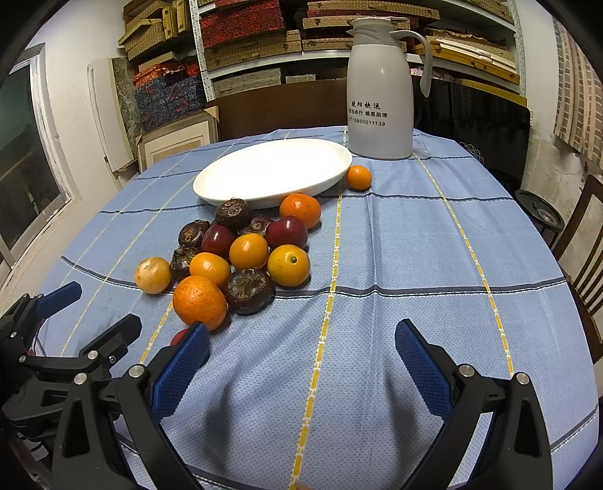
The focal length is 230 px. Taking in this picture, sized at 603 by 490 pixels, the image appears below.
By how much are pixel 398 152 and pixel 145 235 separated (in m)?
0.478

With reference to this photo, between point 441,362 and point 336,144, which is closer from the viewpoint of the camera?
point 441,362

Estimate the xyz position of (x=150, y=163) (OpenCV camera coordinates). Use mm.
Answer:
(-1000, -618, 1194)

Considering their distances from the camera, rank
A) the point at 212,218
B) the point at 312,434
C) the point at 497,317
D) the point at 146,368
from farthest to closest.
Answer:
the point at 212,218 → the point at 497,317 → the point at 312,434 → the point at 146,368

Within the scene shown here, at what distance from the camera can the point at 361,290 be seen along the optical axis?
191 millimetres

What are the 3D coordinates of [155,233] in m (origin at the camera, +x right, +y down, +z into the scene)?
(-0.227, -0.036, 0.305)

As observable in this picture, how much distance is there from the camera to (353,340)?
159mm

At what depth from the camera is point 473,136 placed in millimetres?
1044

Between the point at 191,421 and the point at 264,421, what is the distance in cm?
5.5

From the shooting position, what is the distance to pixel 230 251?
0.210 metres

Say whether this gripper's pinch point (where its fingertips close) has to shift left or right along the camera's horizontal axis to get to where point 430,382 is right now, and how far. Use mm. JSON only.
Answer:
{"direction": "right", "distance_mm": 47}

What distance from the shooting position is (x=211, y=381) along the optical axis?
0.476 feet

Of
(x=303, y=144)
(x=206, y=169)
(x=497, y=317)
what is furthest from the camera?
(x=303, y=144)

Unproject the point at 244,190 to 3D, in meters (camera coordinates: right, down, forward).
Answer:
(-0.091, -0.102, 0.341)

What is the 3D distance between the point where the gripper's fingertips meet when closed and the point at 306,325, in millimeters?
48

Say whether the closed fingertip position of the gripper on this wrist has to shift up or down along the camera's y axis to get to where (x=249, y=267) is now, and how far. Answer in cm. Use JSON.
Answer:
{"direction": "up", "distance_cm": 2.7}

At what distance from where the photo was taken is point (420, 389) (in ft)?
0.252

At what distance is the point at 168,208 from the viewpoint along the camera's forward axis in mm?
362

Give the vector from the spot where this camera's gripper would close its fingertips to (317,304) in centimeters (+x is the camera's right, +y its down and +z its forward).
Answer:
(1.1, 0.2, 5.9)

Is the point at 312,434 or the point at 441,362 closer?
the point at 441,362

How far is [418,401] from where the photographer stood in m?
0.117

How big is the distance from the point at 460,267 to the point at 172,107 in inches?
66.02

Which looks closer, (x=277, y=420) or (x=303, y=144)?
(x=277, y=420)

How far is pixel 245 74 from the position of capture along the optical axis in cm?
95.7

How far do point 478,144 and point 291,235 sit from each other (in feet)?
5.293

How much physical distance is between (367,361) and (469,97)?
1696 mm

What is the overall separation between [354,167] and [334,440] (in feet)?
1.024
